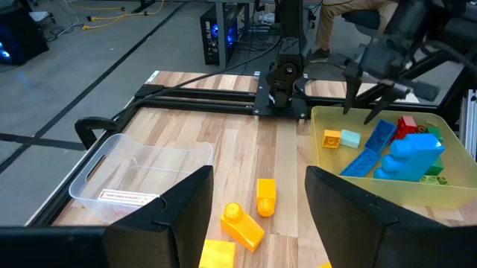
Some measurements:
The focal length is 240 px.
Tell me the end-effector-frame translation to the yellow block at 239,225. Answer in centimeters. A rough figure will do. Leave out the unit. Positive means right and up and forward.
(-1, -19, 19)
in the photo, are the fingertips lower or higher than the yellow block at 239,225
Higher
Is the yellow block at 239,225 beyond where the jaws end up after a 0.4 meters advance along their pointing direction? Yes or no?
No
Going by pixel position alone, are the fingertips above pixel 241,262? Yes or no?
Yes
